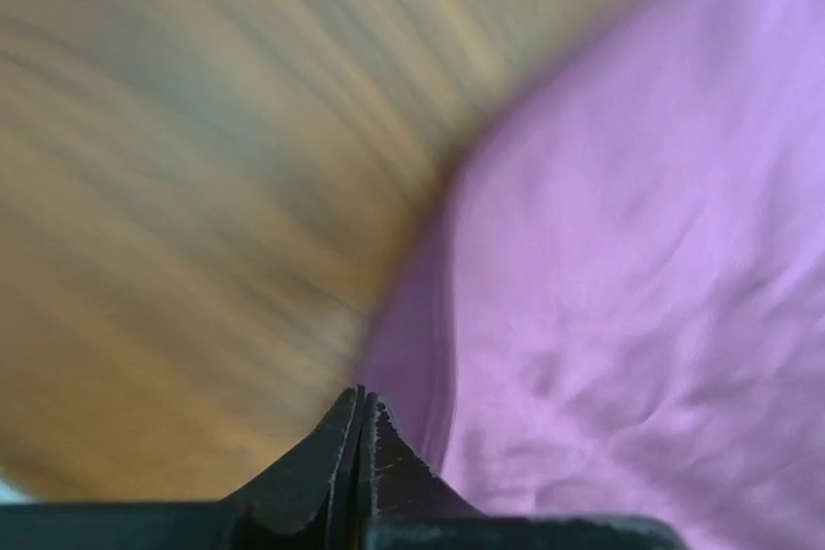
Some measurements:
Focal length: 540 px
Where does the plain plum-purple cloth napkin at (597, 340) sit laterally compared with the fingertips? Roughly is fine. Around 0.08 m to the right.
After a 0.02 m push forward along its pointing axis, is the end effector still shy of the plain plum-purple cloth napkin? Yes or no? yes
